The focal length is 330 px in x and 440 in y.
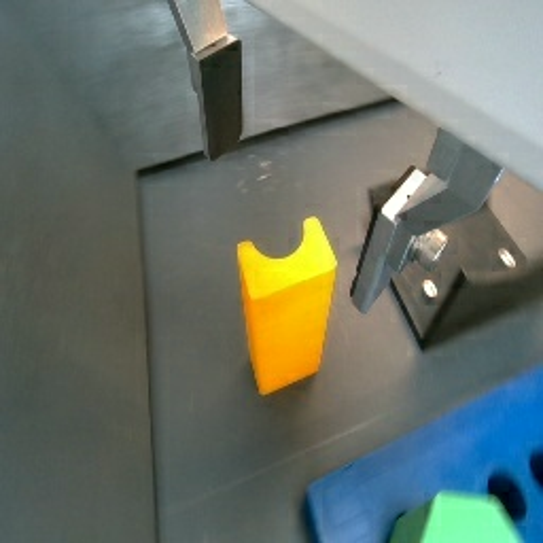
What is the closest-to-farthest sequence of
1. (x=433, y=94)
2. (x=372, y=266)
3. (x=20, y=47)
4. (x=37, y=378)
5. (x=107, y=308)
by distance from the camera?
(x=433, y=94)
(x=372, y=266)
(x=37, y=378)
(x=107, y=308)
(x=20, y=47)

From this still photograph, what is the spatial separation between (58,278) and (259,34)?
0.27 meters

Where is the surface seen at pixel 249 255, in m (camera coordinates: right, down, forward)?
(-0.009, -0.007, 0.178)

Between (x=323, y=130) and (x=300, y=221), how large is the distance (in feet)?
0.36

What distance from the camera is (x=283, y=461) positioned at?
8.91 inches

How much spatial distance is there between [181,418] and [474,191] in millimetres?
216

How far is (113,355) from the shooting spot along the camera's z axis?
234mm

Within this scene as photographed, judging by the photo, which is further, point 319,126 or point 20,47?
point 319,126

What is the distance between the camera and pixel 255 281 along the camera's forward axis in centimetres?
17.1

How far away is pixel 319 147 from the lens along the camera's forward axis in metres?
0.37

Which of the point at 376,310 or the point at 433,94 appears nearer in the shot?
the point at 433,94

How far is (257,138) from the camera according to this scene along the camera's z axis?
0.37 metres

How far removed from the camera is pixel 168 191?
0.35 metres

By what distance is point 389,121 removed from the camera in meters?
0.39

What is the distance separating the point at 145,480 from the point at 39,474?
61mm

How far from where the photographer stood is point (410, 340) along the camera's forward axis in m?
0.26

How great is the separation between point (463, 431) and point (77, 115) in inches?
14.54

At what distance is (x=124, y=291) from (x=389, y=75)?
0.24m

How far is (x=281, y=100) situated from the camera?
14.43 inches

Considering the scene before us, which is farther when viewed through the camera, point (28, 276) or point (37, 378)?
point (28, 276)

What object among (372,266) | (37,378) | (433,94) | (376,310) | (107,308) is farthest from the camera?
(376,310)

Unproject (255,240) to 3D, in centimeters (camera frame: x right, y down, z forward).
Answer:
(-0.9, -2.3, 31.3)

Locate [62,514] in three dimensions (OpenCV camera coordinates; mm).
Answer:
(-105, 94, 171)
